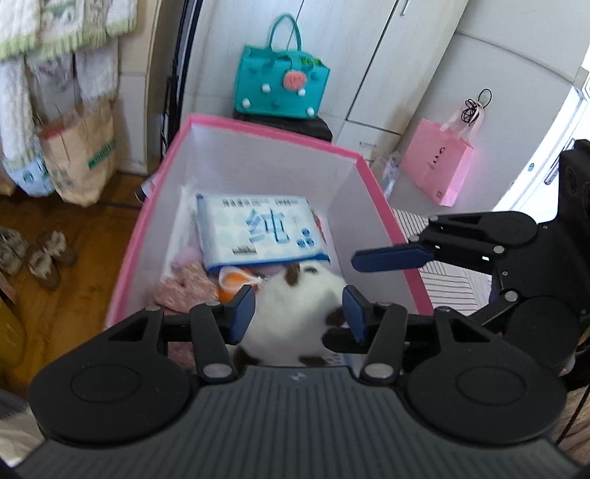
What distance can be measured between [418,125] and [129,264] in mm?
1190

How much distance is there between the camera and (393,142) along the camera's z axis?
129.5cm

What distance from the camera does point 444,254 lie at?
166 millimetres

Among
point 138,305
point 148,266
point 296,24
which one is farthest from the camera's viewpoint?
point 296,24

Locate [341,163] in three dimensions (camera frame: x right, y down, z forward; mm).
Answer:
(53, -76, 317)

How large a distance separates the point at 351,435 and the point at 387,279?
208 millimetres

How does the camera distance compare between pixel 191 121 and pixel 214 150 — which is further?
pixel 214 150

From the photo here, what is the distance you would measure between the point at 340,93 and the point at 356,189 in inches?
35.41

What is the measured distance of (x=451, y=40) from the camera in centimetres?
92.3

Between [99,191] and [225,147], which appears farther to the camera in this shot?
[99,191]

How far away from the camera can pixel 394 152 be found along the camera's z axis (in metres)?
1.283

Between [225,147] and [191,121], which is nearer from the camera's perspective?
[191,121]

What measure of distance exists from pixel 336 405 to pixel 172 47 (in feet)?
4.354

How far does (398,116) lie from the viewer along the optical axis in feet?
3.866

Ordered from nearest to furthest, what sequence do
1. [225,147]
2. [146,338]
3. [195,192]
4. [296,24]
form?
1. [146,338]
2. [225,147]
3. [195,192]
4. [296,24]

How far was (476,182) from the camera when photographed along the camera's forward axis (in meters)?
0.848

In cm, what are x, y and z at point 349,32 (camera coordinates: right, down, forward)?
(19.8, -73.8, 83.8)

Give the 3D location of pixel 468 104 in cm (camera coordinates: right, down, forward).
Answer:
(65.8, -47.3, 82.8)

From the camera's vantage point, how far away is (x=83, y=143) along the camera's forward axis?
0.691 m

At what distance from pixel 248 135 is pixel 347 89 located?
925 mm

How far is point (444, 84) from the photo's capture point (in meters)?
1.001

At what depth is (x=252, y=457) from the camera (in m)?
0.033

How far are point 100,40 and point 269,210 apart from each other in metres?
0.874
